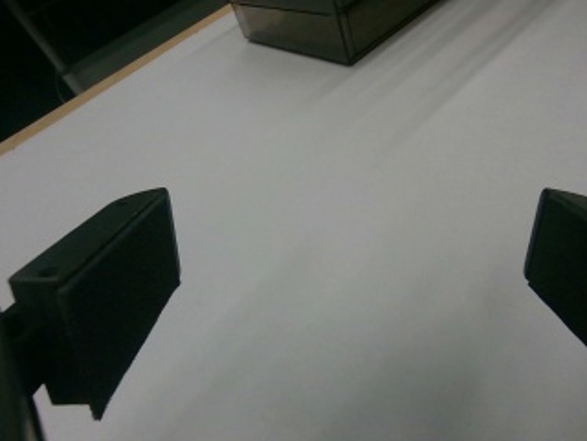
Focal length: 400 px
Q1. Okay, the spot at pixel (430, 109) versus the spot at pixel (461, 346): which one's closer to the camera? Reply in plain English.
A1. The spot at pixel (461, 346) sits closer.

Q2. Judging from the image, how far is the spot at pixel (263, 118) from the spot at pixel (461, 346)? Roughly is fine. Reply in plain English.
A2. Estimated: 0.19 metres.

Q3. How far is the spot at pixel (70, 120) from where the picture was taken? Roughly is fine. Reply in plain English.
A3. Close to 0.37 metres.

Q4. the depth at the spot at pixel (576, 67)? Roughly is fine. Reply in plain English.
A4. Looks like 0.19 metres.

